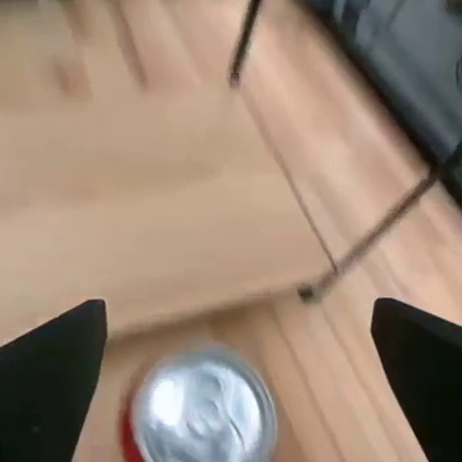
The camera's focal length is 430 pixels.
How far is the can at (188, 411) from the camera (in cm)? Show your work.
Actual size ≈ 5.7 cm
Edge pixels: (132, 411), (275, 411)
Apparent size = 275 - 132 = 143 px
Depth = focal length · actual size / apparent size = 430 · 5.7 / 143 = 17.1 cm
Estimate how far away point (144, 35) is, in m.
0.451
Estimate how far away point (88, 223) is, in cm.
29.3
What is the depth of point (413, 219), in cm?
39.0
